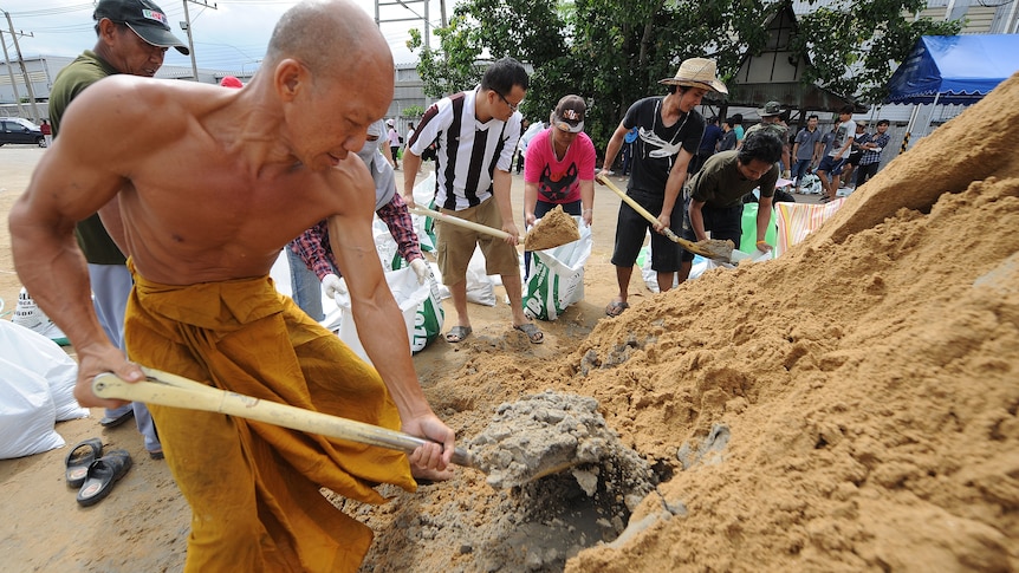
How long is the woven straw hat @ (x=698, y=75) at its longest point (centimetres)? Somewhere around 34 cm.
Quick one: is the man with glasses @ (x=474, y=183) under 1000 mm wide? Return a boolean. true
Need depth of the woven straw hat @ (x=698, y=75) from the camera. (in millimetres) I'd estimate 2896 mm.
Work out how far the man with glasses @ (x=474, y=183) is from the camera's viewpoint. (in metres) The depth is 2.87 m.
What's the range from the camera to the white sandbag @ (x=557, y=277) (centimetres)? Roughly 321 cm from the viewpoint.
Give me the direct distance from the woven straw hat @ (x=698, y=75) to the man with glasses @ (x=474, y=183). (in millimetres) Somewhere around 1266 mm.
